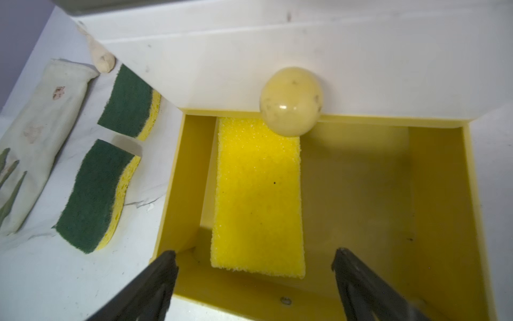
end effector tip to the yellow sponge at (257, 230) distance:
43 millimetres
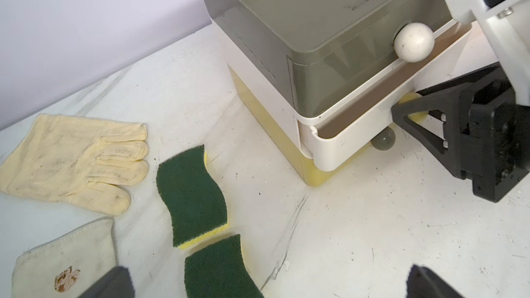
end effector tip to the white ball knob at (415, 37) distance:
194 millimetres
